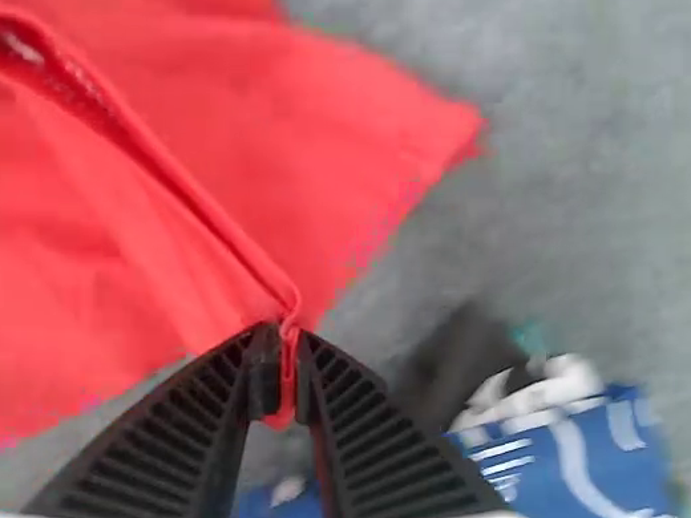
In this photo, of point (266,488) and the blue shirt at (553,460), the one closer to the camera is the blue shirt at (553,460).
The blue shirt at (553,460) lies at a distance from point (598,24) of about twenty centimetres.
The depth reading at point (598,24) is twenty-eight centimetres.
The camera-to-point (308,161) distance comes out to twenty-four centimetres.
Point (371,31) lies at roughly twenty-six centimetres from the camera.
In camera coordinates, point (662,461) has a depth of twenty-five centimetres.
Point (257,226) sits twenty-four centimetres from the camera.
